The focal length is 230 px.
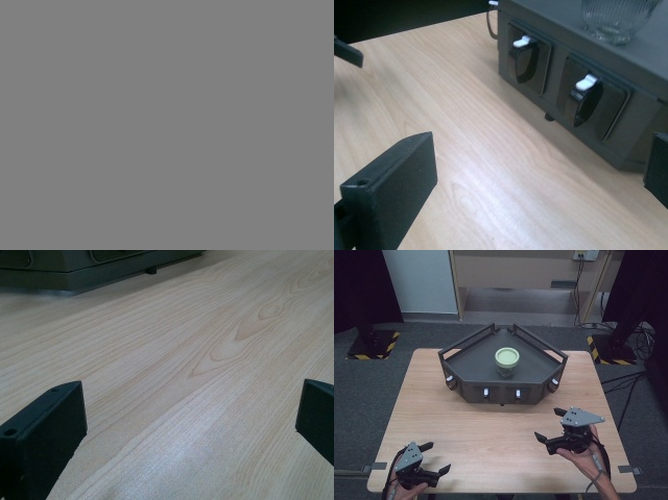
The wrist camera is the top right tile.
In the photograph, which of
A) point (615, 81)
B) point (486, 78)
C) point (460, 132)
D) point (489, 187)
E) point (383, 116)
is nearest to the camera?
point (615, 81)

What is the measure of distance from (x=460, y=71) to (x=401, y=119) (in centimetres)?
14.3

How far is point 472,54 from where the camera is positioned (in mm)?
467

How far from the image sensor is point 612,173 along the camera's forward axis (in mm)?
276

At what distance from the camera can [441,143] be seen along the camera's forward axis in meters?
0.309

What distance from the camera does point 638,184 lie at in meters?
0.264

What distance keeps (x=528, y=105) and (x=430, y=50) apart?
0.251 metres

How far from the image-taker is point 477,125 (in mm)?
331

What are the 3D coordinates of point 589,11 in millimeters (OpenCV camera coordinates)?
(98, -127, 244)

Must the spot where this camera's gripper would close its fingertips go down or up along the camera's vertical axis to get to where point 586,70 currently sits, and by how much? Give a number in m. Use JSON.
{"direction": "up", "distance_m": 0.065}

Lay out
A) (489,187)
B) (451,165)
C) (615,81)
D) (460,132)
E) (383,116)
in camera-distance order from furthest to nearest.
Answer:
(383,116), (460,132), (451,165), (489,187), (615,81)

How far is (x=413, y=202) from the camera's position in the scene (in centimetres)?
8.0

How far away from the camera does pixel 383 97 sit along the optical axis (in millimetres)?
371

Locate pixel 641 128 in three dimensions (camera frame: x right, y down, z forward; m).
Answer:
(0.142, 0.004, 0.218)

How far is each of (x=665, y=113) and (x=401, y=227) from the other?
224 mm

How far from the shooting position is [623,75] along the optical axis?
0.688ft

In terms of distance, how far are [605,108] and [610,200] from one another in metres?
0.106

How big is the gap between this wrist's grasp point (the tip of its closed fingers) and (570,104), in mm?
149

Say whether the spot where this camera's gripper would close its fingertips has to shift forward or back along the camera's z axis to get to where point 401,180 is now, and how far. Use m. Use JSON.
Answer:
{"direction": "back", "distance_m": 0.039}

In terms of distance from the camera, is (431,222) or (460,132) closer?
(431,222)

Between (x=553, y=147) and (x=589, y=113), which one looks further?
(x=553, y=147)

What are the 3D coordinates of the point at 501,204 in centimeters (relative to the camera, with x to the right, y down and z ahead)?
(0.1, 8.8, 24.9)

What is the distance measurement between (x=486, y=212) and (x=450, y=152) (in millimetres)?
93

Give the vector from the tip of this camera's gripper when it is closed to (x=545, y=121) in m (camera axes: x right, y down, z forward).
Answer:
(0.049, -0.012, 0.227)

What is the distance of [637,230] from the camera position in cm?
22.8

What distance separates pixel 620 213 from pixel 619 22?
20.8 centimetres
